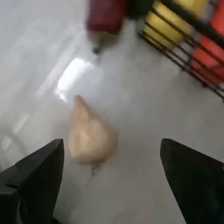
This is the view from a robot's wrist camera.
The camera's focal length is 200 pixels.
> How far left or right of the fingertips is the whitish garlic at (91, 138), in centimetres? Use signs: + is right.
-1.3
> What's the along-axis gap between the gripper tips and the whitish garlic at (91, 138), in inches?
3.0
